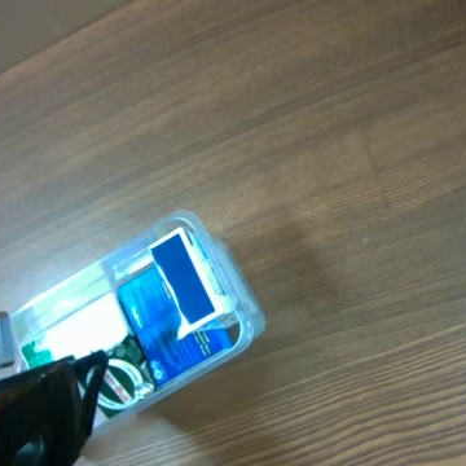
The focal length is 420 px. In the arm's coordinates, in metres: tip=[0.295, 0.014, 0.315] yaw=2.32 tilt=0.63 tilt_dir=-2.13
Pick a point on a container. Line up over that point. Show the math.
Container: at (66, 324)
Where the gripper would land: (354, 324)
Offset right in the image ≈ -0.293 m
Offset up in the image ≈ -0.004 m
Image right, in the arm's axes = (cos(yaw), sin(yaw)) = (cos(2.32), sin(2.32)) = (-0.681, 0.732)
Image up, in the arm's axes = (-sin(yaw), cos(yaw)) = (-0.732, -0.681)
Move = offset right × image right + offset up × image up = -0.293 × (-0.681, 0.732) + (-0.004) × (-0.732, -0.681) = (0.202, -0.212) m
Target = tip + move = (0.295, 0.014) + (0.202, -0.212) = (0.497, -0.198) m
Distance to move = √(0.202² + (-0.212)²) = 0.293 m
Lined up to begin with (within 0.02 m)? 0.293 ≥ 0.02, so no
